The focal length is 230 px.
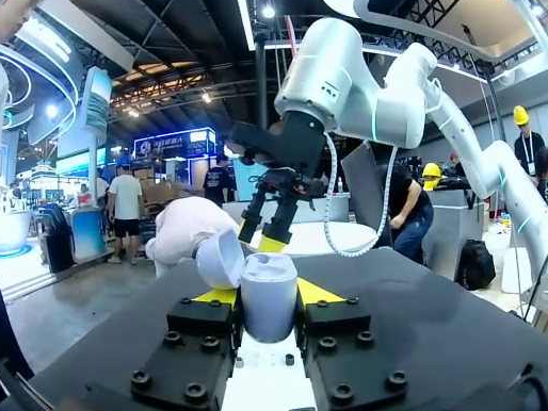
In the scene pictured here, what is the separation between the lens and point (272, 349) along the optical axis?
247 millimetres

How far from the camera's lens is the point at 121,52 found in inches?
101.91

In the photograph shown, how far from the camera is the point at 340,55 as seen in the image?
0.829 ft

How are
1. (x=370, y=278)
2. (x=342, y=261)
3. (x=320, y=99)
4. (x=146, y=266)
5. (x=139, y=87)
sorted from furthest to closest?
(x=139, y=87) → (x=146, y=266) → (x=342, y=261) → (x=370, y=278) → (x=320, y=99)

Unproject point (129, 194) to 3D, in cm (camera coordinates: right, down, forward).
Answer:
(-178.4, -12.1, 236.6)

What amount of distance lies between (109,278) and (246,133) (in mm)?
2797

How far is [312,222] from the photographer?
1451mm

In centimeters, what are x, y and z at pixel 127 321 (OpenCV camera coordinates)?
(-25.0, 20.4, 28.9)

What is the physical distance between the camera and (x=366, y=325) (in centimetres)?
7.1

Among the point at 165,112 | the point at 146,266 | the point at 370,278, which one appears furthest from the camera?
the point at 165,112

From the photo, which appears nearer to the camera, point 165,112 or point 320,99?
point 320,99

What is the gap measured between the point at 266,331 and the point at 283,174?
0.605 feet

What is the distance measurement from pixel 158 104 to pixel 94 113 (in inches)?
134.18

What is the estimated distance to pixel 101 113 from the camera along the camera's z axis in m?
2.499

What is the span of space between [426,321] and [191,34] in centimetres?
518.9

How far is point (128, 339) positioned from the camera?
0.784 ft

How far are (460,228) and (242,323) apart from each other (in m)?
2.085

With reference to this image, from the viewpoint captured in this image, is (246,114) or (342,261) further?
(246,114)

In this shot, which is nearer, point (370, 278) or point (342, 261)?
point (370, 278)

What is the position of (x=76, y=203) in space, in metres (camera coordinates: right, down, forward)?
(-2.785, 0.017, 2.256)

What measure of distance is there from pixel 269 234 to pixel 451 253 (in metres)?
2.095

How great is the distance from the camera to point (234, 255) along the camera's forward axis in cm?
10.7

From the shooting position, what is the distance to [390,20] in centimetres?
167.6
